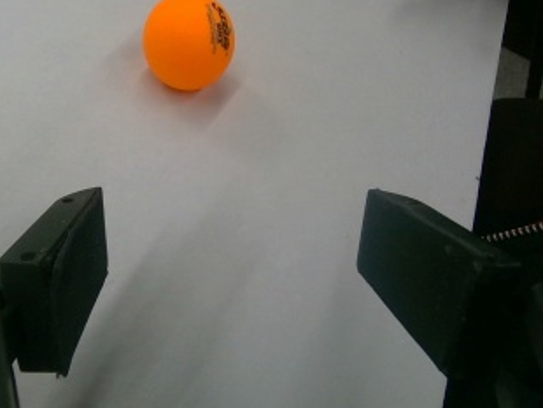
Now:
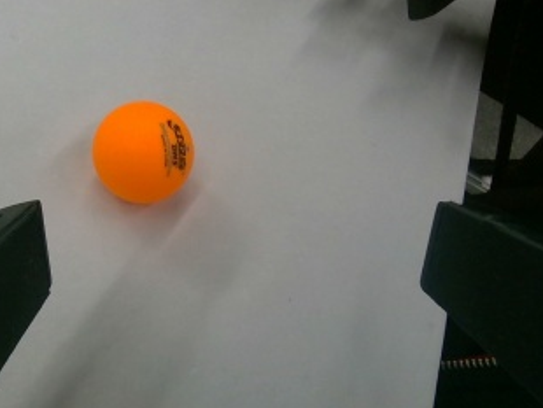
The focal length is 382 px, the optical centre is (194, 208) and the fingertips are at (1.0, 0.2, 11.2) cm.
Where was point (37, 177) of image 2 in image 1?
[93, 76]
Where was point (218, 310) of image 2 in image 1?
[261, 181]
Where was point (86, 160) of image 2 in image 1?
[137, 57]
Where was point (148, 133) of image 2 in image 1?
[194, 13]
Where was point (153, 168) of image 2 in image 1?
[200, 48]
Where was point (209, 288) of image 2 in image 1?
[250, 162]
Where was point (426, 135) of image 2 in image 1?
[451, 51]
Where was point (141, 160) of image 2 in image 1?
[188, 40]
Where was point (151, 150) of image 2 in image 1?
[198, 29]
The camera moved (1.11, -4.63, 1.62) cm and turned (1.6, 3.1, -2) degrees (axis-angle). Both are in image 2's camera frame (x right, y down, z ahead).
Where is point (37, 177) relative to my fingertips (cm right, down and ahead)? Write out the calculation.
Match in image 1: (93, 76)
Lens distortion: small
Corrected for the turn = (93, 76) rotated by (-1.6, -3.1, 2) degrees = (76, 82)
Shift in y = 82 − 177 = -95 px
Pixels from centre = 82 − 208 = -126 px
Depth = (focal length × move down − pixels from centre × move ahead) / shift = (382 × (-4.63) − (-126) × 1.62) / (-95) = (-1768.66 − (-204.12)) / (-95) = -1564.54 / (-95) = 16.5 cm
Right of the camera = (x − centre x) × depth / focal length = (37 − 194) × 16.5 / 382 = -6.8 cm
Down from the camera = (y − centre y) × depth / focal length = (177 − 208) × 16.5 / 382 = -1.3 cm
Offset = (right, down, depth) − fingertips = (-6.8, -1.3, 16.5) − (1.0, 0.2, 11.2) = (-7.8, -1.5, 5.3) cm
Between the fingers? no
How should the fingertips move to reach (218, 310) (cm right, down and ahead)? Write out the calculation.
Match in image 1: (261, 181)
Lens distortion: small
Corrected for the turn = (261, 181) rotated by (-1.6, -3.1, 2) degrees = (240, 194)
Shift in y = 194 − 310 = -116 px
Pixels from centre = 194 − 208 = -14 px
Depth = (focal length × move down − pixels from centre × move ahead) / shift = (382 × (-4.63) − (-14) × 1.62) / (-116) = (-1768.66 − (-22.68)) / (-116) = -1745.98 / (-116) = 15.1 cm
Right of the camera = (x − centre x) × depth / focal length = (218 − 194) × 15.1 / 382 = 0.9 cm
Down from the camera = (y − centre y) × depth / focal length = (310 − 208) × 15.1 / 382 = 4.0 cm
Offset = (right, down, depth) − fingertips = (0.9, 4.0, 15.1) − (1.0, 0.2, 11.2) = (-0.1, 3.8, 3.9) cm
Between the fingers? no
